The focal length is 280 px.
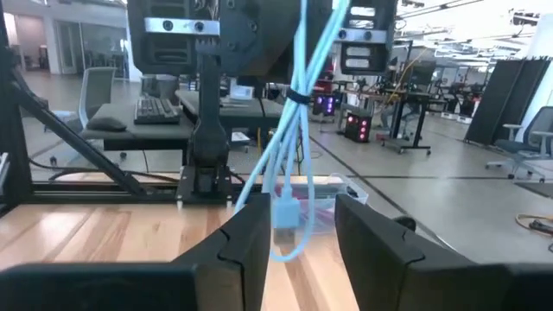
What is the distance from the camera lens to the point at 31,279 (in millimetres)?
35

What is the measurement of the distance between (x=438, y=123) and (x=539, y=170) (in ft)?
8.060

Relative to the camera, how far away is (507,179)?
12.554 ft

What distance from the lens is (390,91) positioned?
470.7cm

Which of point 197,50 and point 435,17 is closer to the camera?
point 197,50

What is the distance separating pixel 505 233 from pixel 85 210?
3.069 m

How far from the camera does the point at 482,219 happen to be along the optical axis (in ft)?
8.637

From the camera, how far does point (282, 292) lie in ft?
1.333

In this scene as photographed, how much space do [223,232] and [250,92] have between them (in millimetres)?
1312

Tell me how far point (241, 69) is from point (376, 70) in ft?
0.366

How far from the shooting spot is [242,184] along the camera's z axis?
0.705 metres

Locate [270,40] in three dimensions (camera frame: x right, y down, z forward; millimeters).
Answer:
(-4, -63, 151)

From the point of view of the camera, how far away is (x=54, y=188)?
60.3 centimetres

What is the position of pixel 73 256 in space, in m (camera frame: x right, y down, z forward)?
(-0.315, 0.153, 0.433)

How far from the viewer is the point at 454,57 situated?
541.2cm

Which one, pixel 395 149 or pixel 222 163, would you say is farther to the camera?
pixel 395 149
